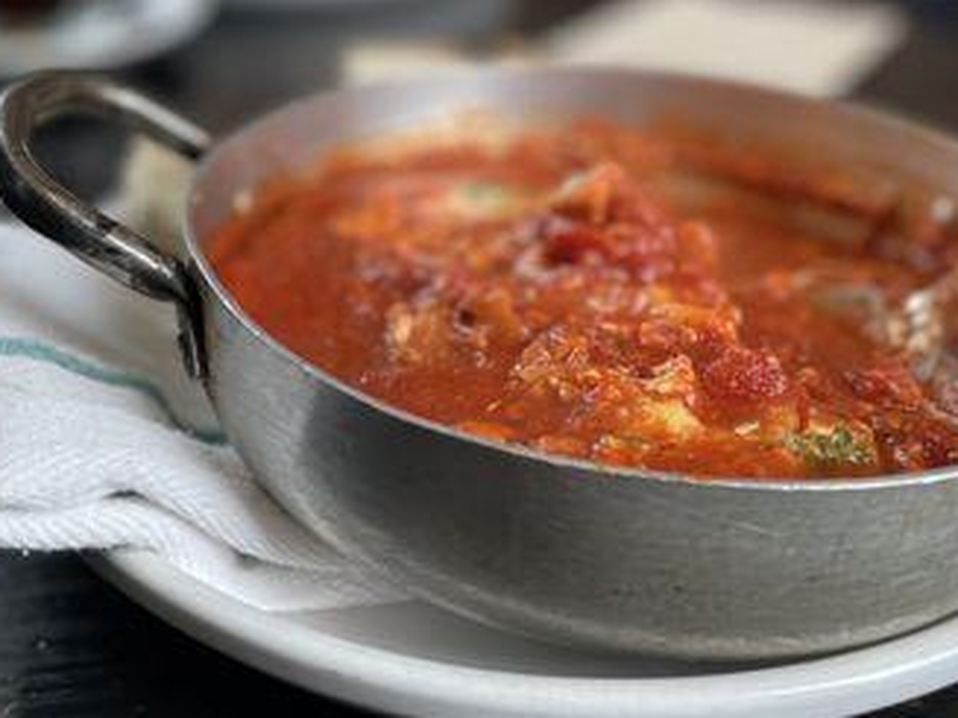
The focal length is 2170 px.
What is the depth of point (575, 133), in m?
0.544
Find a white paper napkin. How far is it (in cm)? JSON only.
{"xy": [684, 36], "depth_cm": 75.3}
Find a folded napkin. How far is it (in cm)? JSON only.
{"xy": [106, 432], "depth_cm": 45.0}
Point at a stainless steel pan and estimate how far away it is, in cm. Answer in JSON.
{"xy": [602, 511], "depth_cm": 40.4}
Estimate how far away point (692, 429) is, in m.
0.438
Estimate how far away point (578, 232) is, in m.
0.493
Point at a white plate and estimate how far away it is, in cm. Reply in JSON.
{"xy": [637, 693], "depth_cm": 41.2}
